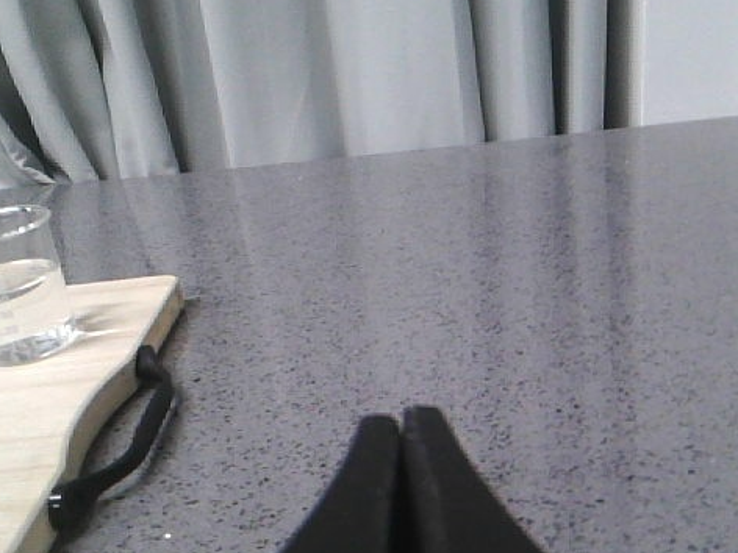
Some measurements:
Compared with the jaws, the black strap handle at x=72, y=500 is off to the left.
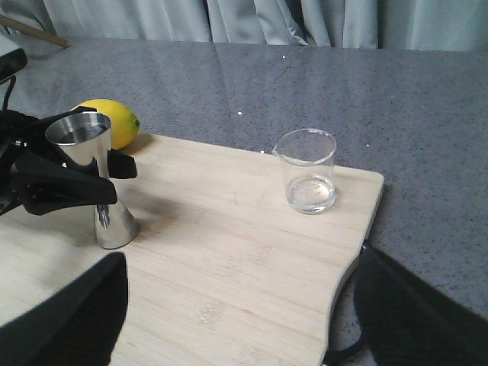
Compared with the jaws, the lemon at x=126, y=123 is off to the left.
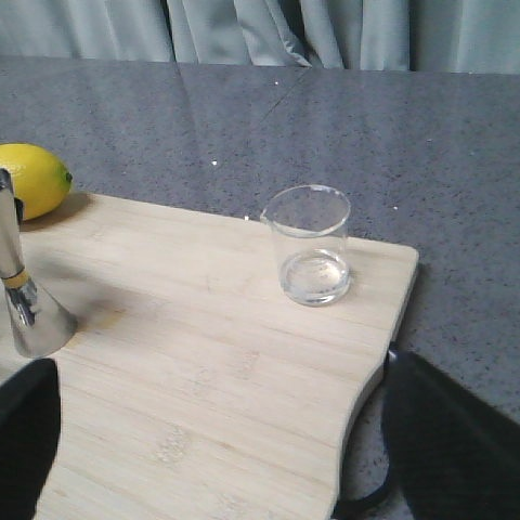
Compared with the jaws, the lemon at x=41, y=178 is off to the left.
